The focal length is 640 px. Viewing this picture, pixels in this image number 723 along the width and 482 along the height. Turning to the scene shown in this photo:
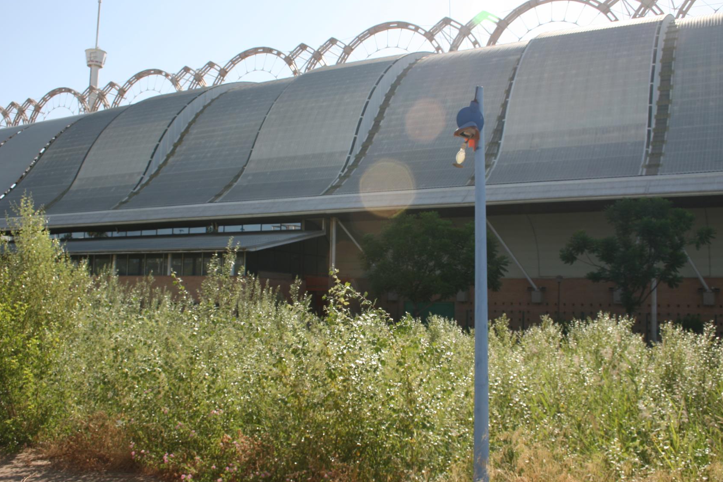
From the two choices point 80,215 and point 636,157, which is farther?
point 80,215

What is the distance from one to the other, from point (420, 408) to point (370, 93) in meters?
37.1

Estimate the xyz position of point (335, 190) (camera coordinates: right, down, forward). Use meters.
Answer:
(-1.53, -2.96, 37.60)

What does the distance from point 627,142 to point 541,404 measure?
26610 mm

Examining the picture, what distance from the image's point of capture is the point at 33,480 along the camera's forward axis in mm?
9222

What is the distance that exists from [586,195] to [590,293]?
5.38 m

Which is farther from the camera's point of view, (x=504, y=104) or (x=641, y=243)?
(x=504, y=104)

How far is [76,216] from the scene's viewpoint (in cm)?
4468

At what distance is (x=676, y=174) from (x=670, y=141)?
11.8 feet

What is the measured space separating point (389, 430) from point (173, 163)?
4296 centimetres

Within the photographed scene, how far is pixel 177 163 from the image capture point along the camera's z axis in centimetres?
4751

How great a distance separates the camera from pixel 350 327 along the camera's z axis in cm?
936

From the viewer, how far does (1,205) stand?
171ft

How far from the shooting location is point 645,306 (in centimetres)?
3004

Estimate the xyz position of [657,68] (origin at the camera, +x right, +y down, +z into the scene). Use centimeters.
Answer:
(1650, -961, 3562)

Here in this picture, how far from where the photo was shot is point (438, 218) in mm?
30741

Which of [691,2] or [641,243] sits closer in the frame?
[641,243]

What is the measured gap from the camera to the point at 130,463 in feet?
32.1

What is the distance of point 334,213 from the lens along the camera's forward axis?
35.2m

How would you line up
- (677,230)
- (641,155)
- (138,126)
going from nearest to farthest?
1. (677,230)
2. (641,155)
3. (138,126)

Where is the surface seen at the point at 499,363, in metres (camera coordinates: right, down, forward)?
(2.26, 2.00, 10.42)

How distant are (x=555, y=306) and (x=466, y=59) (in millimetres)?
19180

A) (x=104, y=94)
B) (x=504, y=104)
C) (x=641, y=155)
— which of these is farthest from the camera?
(x=104, y=94)
